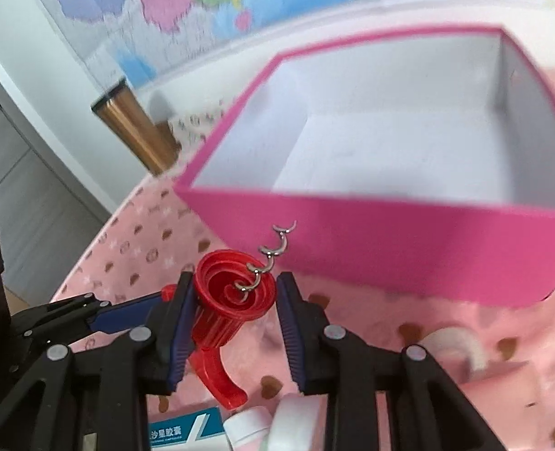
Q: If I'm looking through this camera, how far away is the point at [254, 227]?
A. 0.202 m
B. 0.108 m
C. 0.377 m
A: A
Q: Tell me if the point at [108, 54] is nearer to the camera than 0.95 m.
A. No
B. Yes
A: B
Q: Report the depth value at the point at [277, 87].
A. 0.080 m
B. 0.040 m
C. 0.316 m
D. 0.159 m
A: C
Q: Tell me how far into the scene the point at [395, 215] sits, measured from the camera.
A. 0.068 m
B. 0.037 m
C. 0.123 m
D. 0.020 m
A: C
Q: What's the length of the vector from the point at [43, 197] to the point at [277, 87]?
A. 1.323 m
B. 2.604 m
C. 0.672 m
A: A
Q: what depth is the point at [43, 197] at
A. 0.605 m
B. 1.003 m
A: B
